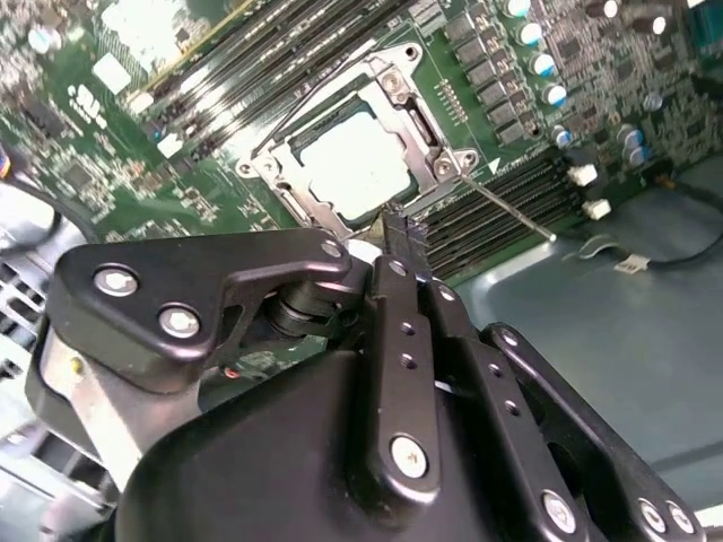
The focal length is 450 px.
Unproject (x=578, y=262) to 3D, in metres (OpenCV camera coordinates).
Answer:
(0.108, -0.003, 0.220)

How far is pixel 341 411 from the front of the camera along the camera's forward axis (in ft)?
0.244

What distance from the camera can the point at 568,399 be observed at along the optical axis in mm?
100

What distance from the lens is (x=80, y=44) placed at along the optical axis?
19.2 centimetres

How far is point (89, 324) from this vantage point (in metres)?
0.067

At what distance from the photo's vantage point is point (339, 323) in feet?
0.367

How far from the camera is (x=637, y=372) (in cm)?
16.3

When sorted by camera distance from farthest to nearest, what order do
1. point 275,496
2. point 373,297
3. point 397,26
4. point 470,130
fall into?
point 470,130 → point 397,26 → point 373,297 → point 275,496

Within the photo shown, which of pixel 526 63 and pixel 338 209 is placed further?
pixel 338 209

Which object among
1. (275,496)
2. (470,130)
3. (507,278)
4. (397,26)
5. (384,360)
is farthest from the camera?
(507,278)

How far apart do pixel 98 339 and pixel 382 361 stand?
45mm

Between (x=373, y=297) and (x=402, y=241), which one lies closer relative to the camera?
(x=373, y=297)

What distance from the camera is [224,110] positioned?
202 millimetres

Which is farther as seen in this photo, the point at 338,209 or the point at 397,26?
the point at 338,209

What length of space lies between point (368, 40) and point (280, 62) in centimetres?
3.9

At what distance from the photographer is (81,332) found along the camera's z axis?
6.8 cm

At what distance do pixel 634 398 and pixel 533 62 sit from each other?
0.138 meters

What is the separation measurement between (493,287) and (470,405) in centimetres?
16.7

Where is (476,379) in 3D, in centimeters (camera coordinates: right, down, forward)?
(2.3, 2.2, 8.7)

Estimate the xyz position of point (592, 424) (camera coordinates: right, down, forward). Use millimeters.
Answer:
(49, 33, 94)

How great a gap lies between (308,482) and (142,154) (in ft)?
0.670

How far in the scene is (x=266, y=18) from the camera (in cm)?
18.2

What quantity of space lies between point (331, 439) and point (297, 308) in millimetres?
47
